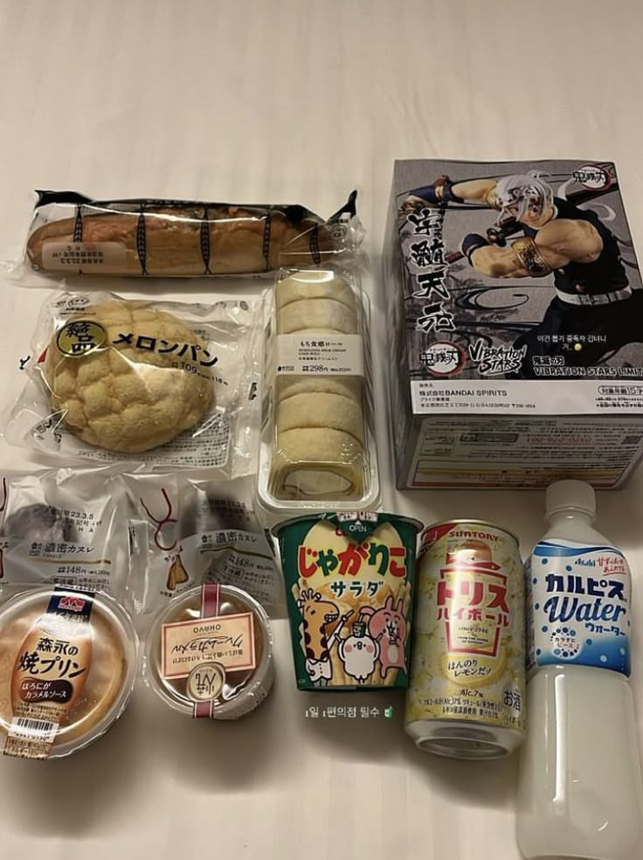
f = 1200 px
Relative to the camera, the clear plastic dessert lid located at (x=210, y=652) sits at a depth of 621 mm.
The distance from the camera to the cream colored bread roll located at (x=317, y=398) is 725 mm.
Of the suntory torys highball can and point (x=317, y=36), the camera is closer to the suntory torys highball can.
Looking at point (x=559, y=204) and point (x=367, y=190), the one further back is point (x=367, y=190).
